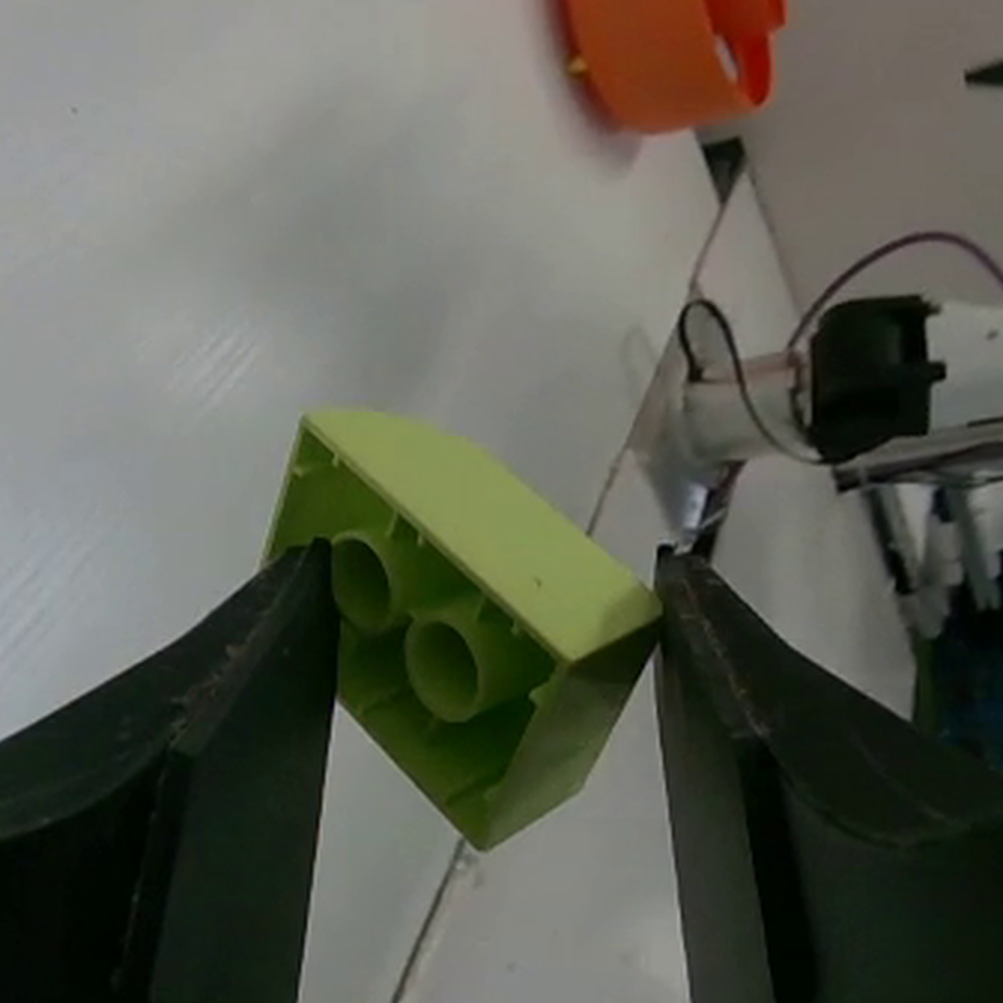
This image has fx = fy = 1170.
how far away is the yellow-green lego at (494, 631) from the camera in this shot
Approximately 13.3 cm.
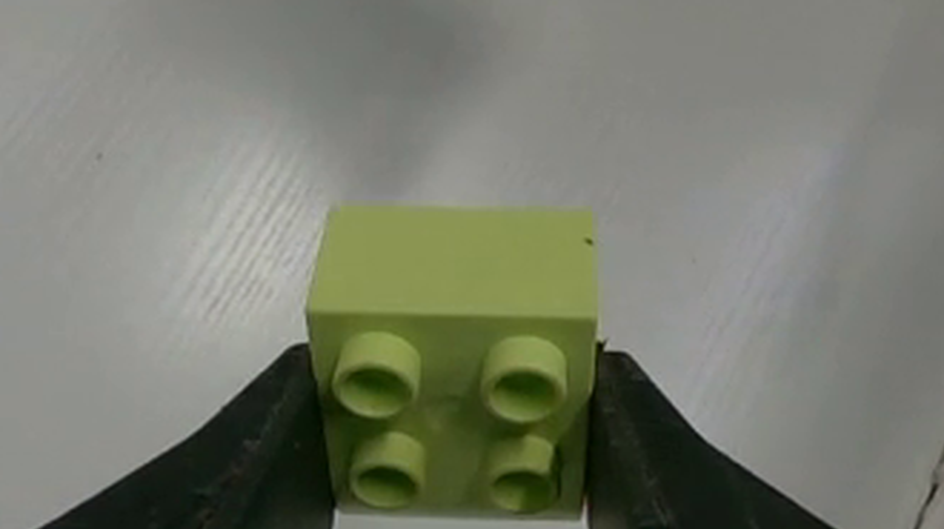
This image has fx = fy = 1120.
how far away is the yellow-green brick at (453, 318) from the camera in this shot
Approximately 12.0 cm.
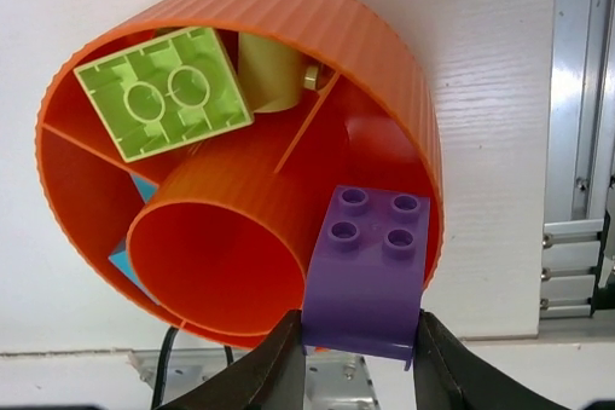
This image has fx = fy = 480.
how far away is the purple brick at (366, 269) from the camera in this shot
Approximately 13.7 cm.
